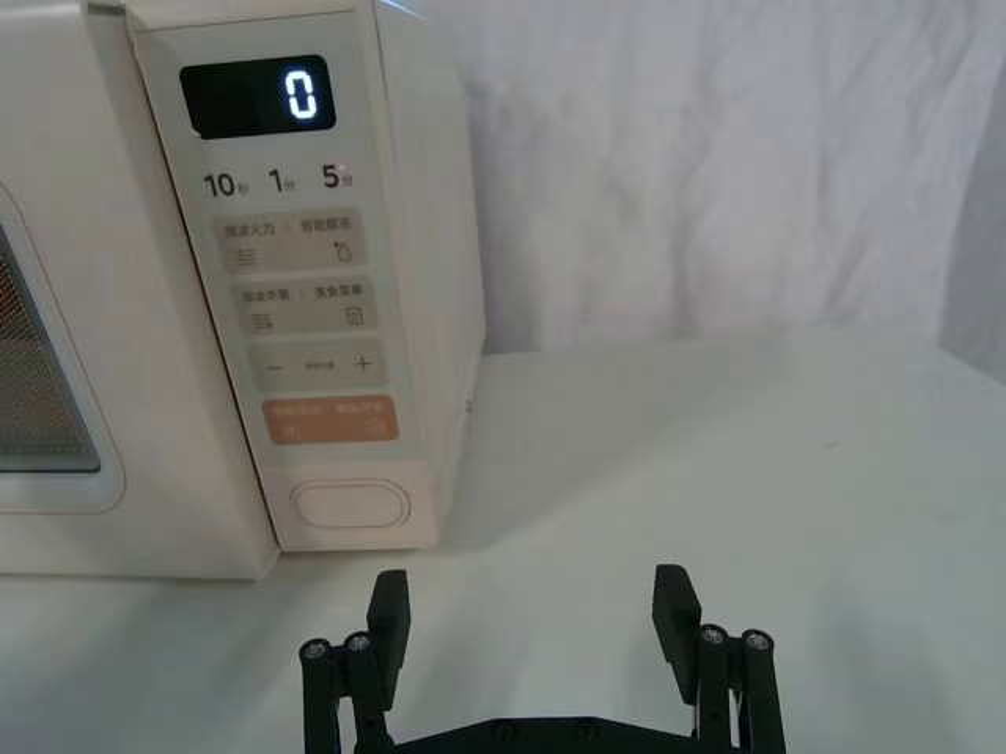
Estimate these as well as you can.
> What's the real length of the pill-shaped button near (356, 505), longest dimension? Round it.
Roughly 2 in at its longest.
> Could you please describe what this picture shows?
A white microwave with a lit display and Chinese-labelled controls stands on a white surface in front of a pale, wrinkled backdrop, with black gripper fingers at the bottom of the view.
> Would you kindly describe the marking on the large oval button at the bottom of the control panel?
It has thin oval outlines, one inside the other.
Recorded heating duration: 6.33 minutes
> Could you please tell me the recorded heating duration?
The recorded heating duration is 6.33 minutes.
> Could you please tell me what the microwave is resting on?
A white surface
